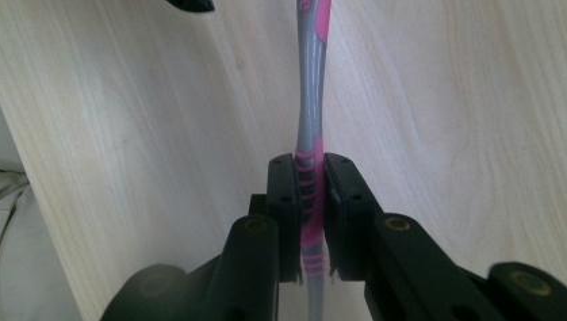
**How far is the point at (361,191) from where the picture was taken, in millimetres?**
~80 millimetres

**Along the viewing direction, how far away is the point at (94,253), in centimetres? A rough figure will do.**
~18 centimetres

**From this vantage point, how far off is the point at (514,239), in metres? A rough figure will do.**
~0.16 metres

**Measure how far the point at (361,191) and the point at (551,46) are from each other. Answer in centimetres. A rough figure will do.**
~16 centimetres

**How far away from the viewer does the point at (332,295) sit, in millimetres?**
~173 millimetres

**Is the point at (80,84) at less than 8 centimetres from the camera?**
no

